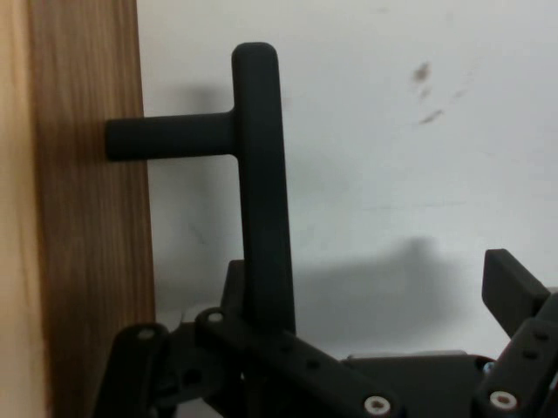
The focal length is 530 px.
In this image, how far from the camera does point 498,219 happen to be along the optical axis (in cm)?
22.0

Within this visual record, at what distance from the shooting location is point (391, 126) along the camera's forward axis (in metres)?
0.22

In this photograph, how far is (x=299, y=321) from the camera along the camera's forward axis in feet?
0.72

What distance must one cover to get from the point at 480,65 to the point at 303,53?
0.243 feet

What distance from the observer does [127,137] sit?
160mm

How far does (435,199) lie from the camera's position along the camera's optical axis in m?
0.22

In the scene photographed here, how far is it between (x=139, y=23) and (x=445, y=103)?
0.13 m

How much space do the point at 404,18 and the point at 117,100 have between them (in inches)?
4.88

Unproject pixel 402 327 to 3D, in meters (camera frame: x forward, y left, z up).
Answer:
(0.217, -0.050, -0.049)

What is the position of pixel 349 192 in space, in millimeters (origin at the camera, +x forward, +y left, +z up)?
(221, -29, 7)

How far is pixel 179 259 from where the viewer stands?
219mm

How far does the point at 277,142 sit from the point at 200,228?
0.291 feet

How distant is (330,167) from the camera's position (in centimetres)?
22.1

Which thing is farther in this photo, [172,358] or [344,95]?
[344,95]

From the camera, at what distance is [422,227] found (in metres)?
0.22

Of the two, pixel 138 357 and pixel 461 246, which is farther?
pixel 461 246

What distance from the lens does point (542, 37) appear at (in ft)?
0.73

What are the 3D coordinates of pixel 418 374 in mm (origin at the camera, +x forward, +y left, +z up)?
(111, -29, -35)

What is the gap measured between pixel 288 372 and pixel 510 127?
0.536ft

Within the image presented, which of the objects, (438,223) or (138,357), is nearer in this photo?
(138,357)

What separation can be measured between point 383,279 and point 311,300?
0.03 m
